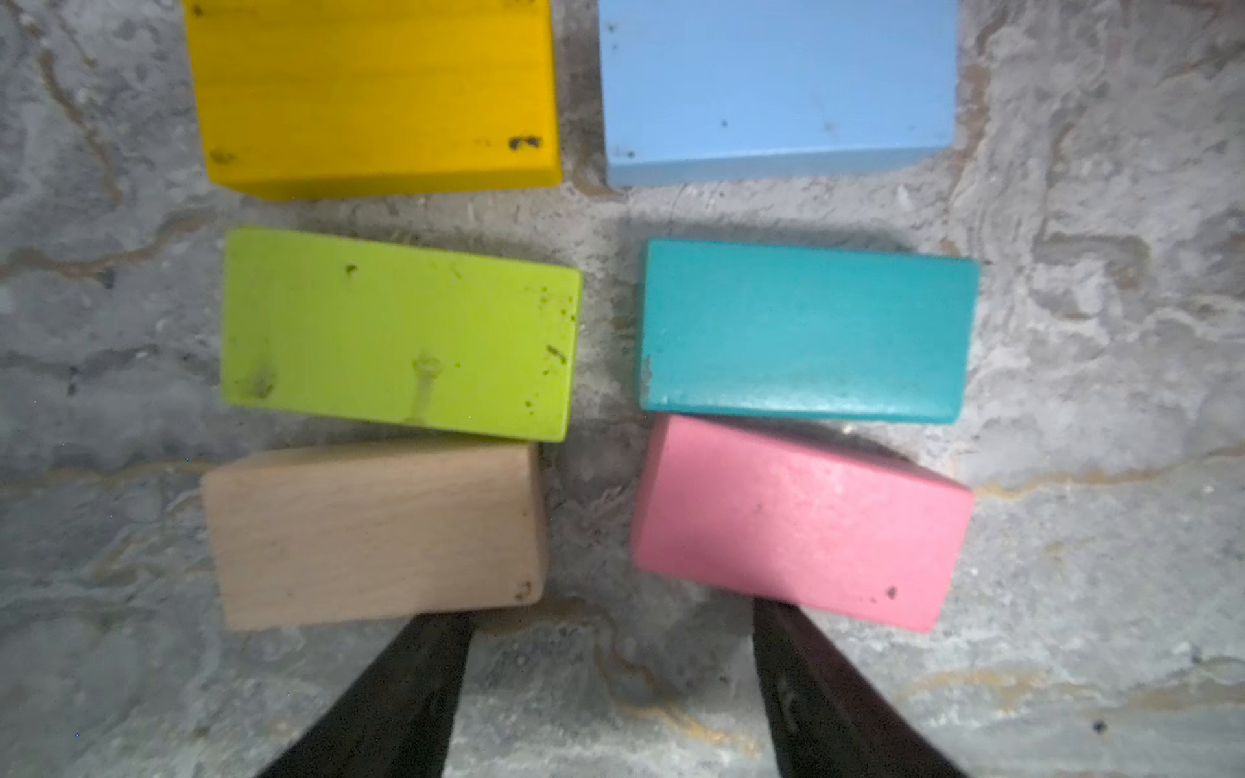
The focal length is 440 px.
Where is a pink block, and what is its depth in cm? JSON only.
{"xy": [771, 517], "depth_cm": 8.3}
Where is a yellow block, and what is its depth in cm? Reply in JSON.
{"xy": [356, 98], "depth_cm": 7.2}
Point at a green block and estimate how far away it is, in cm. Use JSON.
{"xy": [369, 330], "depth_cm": 7.6}
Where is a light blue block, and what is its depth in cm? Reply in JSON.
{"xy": [746, 87], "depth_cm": 7.3}
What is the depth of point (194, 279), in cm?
8.8
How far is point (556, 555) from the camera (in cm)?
9.7
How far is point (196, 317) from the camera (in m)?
0.089
